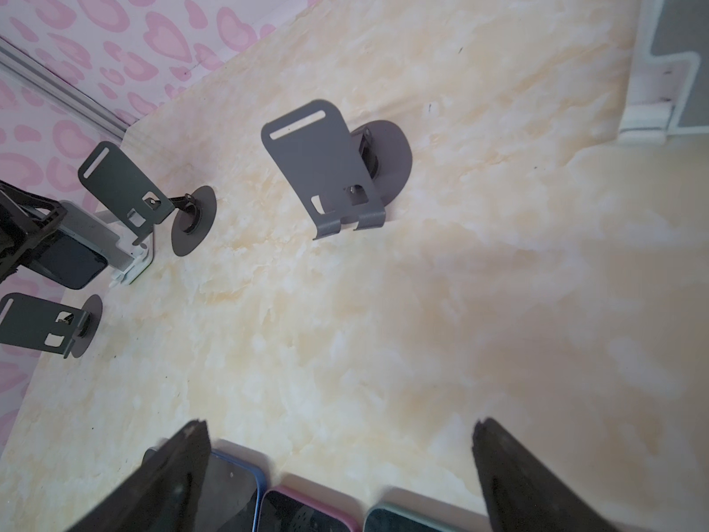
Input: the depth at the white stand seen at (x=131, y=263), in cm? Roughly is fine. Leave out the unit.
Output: 37
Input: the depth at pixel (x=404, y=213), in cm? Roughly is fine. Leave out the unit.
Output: 21
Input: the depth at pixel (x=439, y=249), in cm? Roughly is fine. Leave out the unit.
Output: 19
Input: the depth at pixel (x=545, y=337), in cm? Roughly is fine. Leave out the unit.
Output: 15
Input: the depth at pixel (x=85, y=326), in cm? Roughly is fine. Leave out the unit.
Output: 41
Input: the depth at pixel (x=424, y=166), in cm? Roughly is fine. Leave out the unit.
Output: 22
